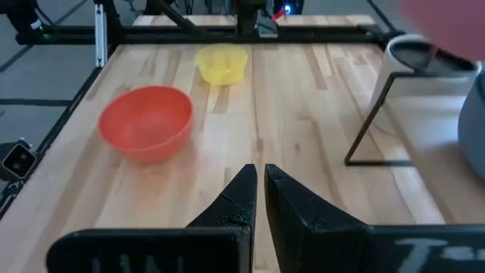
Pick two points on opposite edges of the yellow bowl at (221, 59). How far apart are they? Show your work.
Real span ≈ 11.2 cm
Edge pixels: (197, 64), (245, 64)
Apparent span = 245 - 197 = 48 px
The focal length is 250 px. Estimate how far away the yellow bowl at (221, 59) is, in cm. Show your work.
Distance from the camera = focal length · real span / apparent span = 250 · 11.2 / 48 = 58.3 cm
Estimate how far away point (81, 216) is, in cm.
35.5
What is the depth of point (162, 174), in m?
0.402
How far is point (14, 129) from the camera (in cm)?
164.9
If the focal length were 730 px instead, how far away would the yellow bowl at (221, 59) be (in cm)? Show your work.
Distance from the camera = focal length · real span / apparent span = 730 · 11.2 / 48 = 170.3 cm
